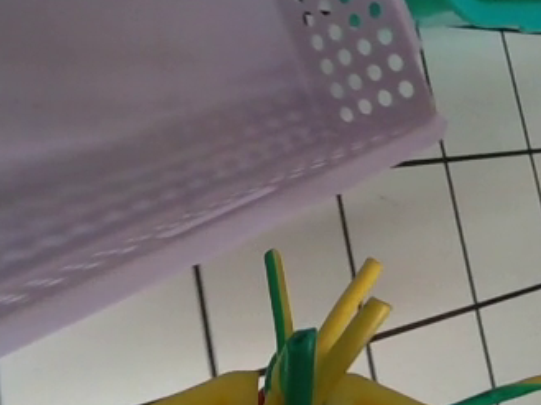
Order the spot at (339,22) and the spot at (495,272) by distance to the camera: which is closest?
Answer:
spot at (339,22)
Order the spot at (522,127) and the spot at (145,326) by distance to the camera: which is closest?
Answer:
spot at (145,326)
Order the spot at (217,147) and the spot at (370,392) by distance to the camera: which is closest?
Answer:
spot at (370,392)
